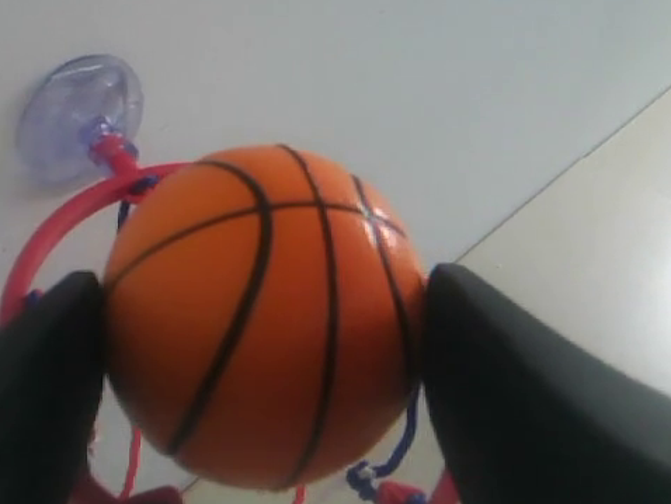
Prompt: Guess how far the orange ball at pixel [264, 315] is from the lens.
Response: Maybe 101 mm.

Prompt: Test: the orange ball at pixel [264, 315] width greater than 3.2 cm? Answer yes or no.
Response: Yes.

